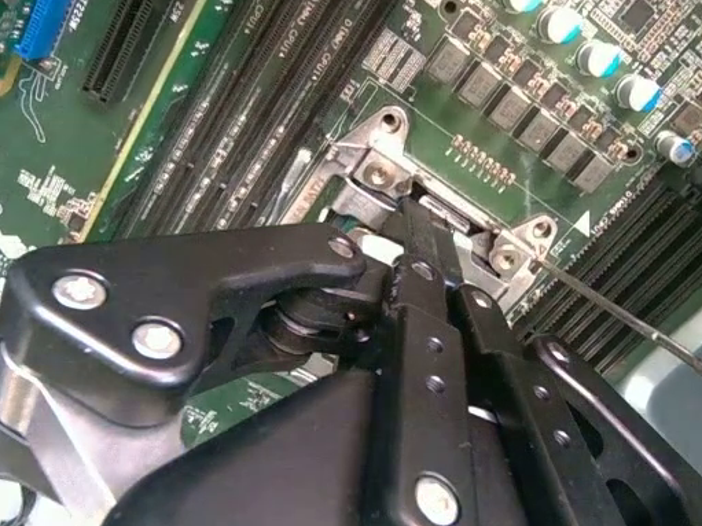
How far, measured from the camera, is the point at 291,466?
67mm

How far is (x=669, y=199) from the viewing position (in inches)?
6.17

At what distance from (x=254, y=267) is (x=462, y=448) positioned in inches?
1.79

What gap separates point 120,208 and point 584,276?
0.144 m

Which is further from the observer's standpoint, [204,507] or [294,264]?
[294,264]

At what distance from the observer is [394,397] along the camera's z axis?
0.251 feet

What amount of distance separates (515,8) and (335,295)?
0.084 meters

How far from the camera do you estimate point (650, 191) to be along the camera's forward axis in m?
0.157

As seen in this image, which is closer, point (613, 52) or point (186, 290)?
point (186, 290)

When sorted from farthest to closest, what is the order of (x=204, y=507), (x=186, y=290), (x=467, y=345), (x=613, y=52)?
1. (x=613, y=52)
2. (x=467, y=345)
3. (x=186, y=290)
4. (x=204, y=507)

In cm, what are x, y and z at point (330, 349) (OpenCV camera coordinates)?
(-0.4, 1.8, 11.5)

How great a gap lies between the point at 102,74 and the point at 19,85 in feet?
0.096

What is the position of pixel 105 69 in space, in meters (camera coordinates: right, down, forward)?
(-0.062, -0.049, 0.141)

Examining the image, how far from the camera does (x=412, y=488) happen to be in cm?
6.2

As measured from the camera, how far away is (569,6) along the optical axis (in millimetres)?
137

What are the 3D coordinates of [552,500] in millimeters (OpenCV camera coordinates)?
(27, 31, 70)

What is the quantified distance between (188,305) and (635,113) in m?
0.134

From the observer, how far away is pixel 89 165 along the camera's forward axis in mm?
162

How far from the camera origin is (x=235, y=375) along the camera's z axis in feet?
0.347

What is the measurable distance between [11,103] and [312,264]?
0.110 m

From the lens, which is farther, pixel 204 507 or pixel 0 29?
pixel 0 29

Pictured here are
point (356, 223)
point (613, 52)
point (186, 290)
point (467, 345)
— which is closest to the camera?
point (186, 290)

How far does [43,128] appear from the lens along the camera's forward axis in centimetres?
15.8
